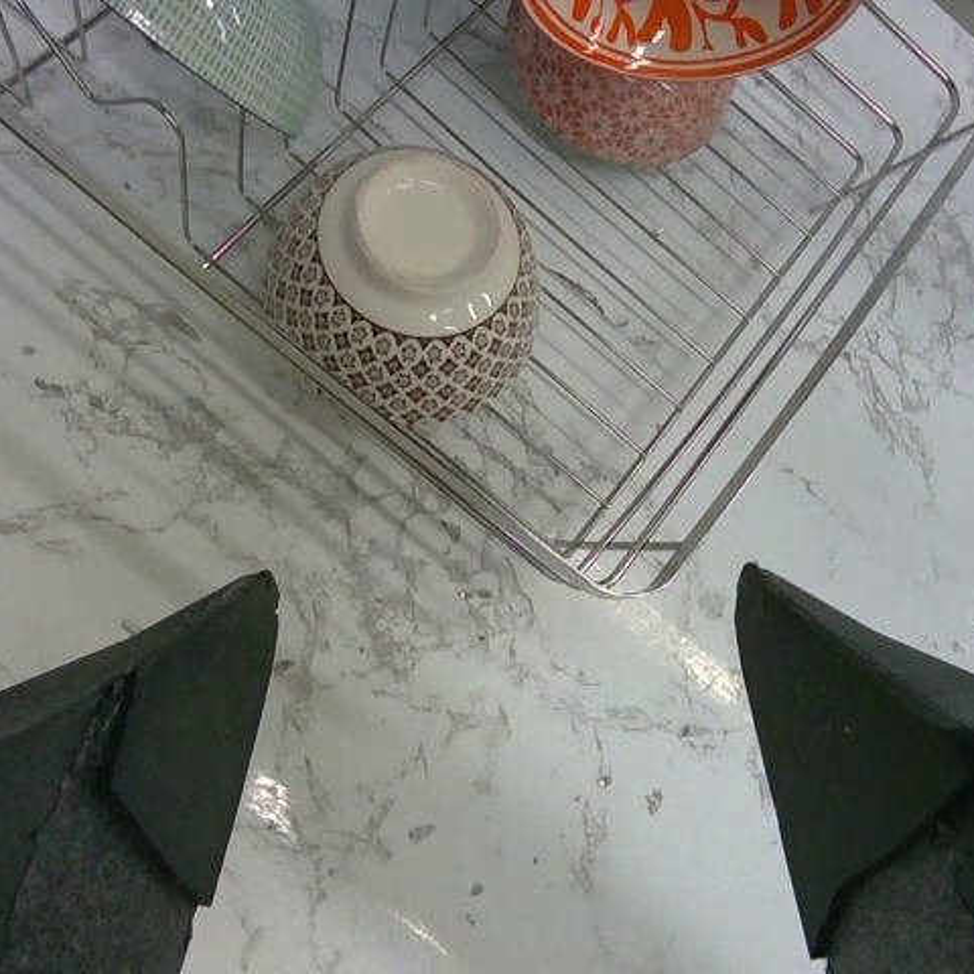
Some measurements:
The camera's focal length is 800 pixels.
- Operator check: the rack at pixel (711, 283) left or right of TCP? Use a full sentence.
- To reach the rack at pixel (711, 283), the hand has to go right.
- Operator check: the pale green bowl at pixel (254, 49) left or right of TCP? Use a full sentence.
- To reach the pale green bowl at pixel (254, 49), the hand has to go left.
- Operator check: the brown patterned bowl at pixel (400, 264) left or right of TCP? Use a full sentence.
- To reach the brown patterned bowl at pixel (400, 264), the hand has to go left.
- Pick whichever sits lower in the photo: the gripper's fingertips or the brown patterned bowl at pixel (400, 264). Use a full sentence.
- The gripper's fingertips are lower in the photo.
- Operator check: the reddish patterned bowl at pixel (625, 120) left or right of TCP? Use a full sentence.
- To reach the reddish patterned bowl at pixel (625, 120), the hand has to go right.
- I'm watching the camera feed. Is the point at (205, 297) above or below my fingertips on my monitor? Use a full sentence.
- In the frame, the point at (205, 297) is above the fingertips.
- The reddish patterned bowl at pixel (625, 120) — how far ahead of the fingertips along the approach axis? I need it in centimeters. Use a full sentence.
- The along-axis distance from the fingertips to the reddish patterned bowl at pixel (625, 120) works out to 27.1 cm.
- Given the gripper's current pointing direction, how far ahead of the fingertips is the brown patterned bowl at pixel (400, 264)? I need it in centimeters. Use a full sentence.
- Counting only the direction the gripper points, the brown patterned bowl at pixel (400, 264) is ahead of the jaw tips by 15.5 cm.
